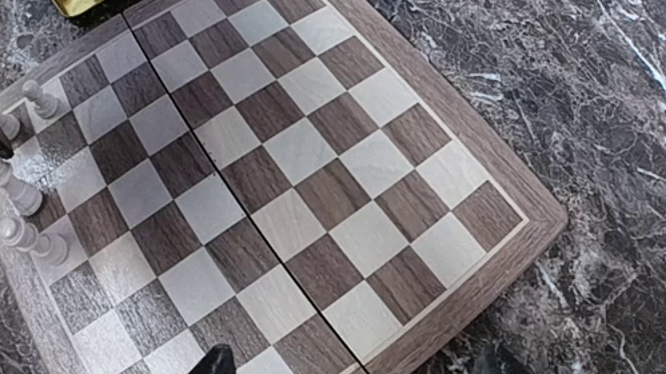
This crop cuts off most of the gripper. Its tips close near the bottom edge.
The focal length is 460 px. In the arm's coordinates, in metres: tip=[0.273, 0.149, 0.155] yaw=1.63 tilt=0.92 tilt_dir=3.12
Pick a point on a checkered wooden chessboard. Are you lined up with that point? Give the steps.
Checkered wooden chessboard: pixel (268, 184)
Going straight down, the gripper lands at: (332, 360)
Gap right in the picture ~ -0.035 m
Gap up in the picture ~ 0.090 m
Picture right, in the arm's axes = (cos(yaw), sin(yaw)) = (cos(1.63), sin(1.63)) = (-0.059, 0.998)
Picture up, in the arm's axes = (-sin(yaw), cos(yaw)) = (-0.998, -0.059)
Move = gap right * picture right + gap up * picture up = -0.035 * (-0.059, 0.998) + 0.090 * (-0.998, -0.059) = (-0.088, -0.040) m
Goal = tip + move = (0.273, 0.149) + (-0.088, -0.040) = (0.185, 0.109) m
Length of the move = sqrt((-0.088)**2 + (-0.040)**2) = 0.097 m
Lined up (within 0.02 m)? 0.097 >= 0.02, so no
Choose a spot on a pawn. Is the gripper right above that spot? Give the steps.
Pawn: pixel (46, 104)
Going straight down, the gripper lands at: (332, 360)
Gap right in the picture ~ -0.182 m
Gap up in the picture ~ 0.131 m
Picture right, in the arm's axes = (cos(yaw), sin(yaw)) = (cos(1.63), sin(1.63)) = (-0.059, 0.998)
Picture up, in the arm's axes = (-sin(yaw), cos(yaw)) = (-0.998, -0.059)
Move = gap right * picture right + gap up * picture up = -0.182 * (-0.059, 0.998) + 0.131 * (-0.998, -0.059) = (-0.120, -0.189) m
Goal = tip + move = (0.273, 0.149) + (-0.120, -0.189) = (0.153, -0.040) m
Length of the move = sqrt((-0.120)**2 + (-0.189)**2) = 0.224 m
Lined up (within 0.02 m)? 0.224 >= 0.02, so no
